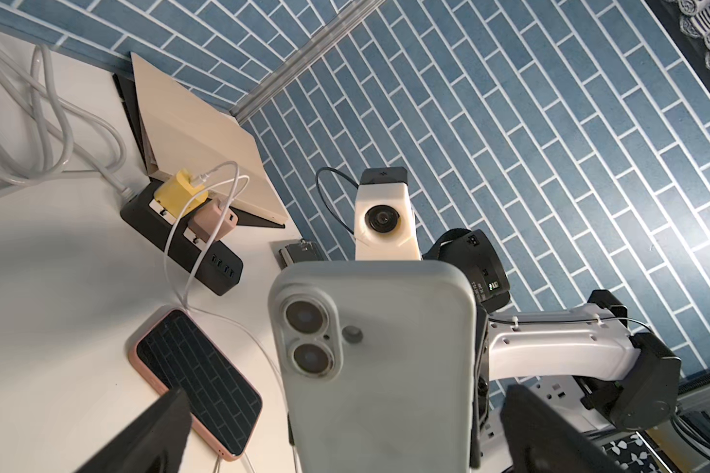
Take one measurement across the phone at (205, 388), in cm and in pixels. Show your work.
True size ≈ 15.1 cm
Endpoints: (149, 329), (250, 434)
Apparent size = sqrt((250 - 149)^2 + (434 - 329)^2) = 146 px
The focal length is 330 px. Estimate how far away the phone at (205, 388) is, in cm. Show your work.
Depth = focal length * true size / apparent size = 330 * 15.1 / 146 = 34.1 cm
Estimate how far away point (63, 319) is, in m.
0.28
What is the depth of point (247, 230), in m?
0.59
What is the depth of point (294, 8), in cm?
66.7
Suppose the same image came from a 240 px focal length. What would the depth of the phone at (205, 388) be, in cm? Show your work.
Depth = focal length * true size / apparent size = 240 * 15.1 / 146 = 24.8 cm
